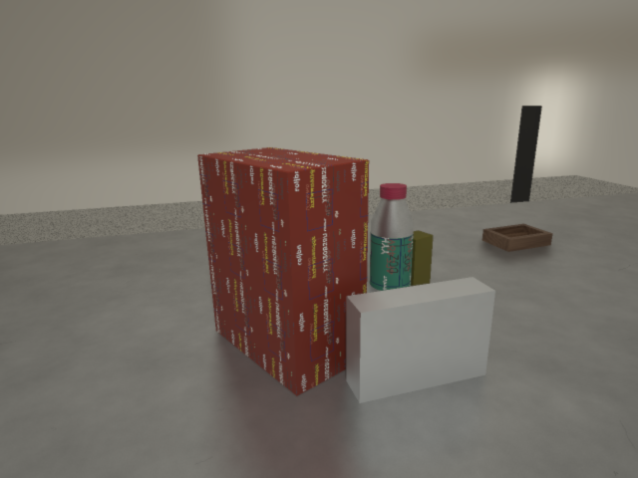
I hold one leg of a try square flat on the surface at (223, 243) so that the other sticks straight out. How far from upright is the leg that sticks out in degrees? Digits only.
90
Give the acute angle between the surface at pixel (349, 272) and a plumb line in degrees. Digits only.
0
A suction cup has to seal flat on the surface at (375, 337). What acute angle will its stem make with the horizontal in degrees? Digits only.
0
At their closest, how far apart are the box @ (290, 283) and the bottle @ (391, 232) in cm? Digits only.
9.6
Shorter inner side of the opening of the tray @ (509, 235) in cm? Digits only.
4.4
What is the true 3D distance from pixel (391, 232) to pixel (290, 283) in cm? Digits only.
19.2
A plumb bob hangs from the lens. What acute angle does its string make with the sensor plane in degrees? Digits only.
18
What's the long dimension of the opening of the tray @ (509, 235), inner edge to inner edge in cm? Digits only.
6.7
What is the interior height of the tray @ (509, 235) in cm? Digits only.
1.2
